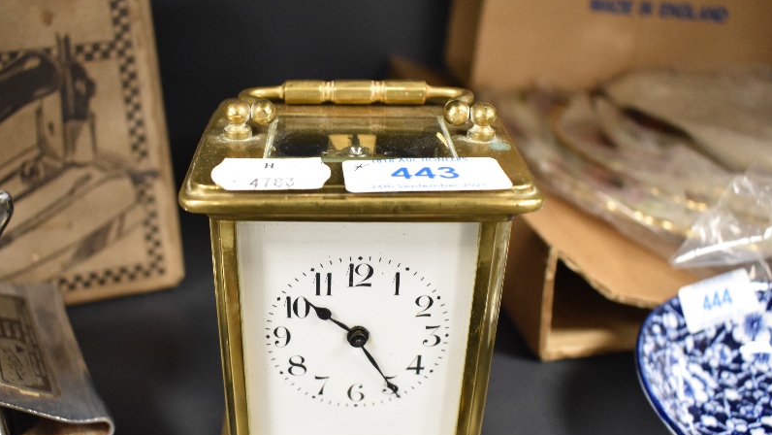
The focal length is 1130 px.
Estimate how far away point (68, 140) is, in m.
0.413
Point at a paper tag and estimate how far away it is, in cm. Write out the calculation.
Pixel: (424, 175)
Edges: (344, 175), (505, 175)
Size in pixels = 505 − 344 = 161 px
Actual size ≈ 4.3 cm
Depth = focal length × actual size / size in pixels = 1130 × 4.3 / 161 = 30.2 cm
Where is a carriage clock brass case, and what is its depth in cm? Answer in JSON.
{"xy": [338, 290], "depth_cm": 32.2}
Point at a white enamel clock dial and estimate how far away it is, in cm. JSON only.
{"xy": [353, 342], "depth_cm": 32.8}
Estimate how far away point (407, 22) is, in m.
0.517
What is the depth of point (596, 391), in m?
0.417
